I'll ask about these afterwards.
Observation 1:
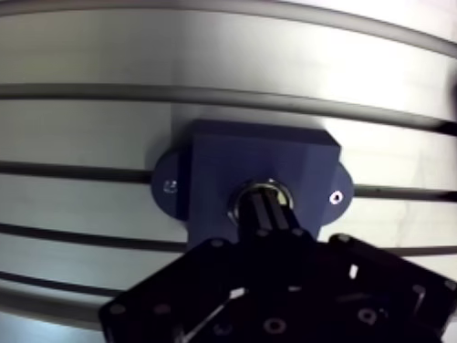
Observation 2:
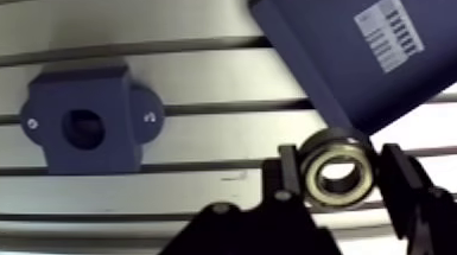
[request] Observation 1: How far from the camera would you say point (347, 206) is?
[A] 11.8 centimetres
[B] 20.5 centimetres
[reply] B
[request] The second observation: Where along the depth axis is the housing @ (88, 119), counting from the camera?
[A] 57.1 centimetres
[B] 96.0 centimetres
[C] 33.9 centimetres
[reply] C
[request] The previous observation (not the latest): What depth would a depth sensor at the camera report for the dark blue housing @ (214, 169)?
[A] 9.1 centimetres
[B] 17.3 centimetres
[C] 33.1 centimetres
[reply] B
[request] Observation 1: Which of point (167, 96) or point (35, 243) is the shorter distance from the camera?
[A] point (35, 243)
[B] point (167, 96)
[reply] B
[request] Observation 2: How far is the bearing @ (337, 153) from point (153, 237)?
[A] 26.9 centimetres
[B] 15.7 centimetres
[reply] A
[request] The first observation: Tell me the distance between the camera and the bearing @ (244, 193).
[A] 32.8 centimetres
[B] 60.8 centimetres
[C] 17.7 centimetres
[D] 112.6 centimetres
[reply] C
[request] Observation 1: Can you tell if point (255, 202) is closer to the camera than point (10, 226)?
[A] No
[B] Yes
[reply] B
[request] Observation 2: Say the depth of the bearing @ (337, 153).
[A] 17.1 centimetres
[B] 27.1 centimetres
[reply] A
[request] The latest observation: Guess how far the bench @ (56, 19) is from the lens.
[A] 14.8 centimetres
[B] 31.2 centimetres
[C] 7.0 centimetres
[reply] B
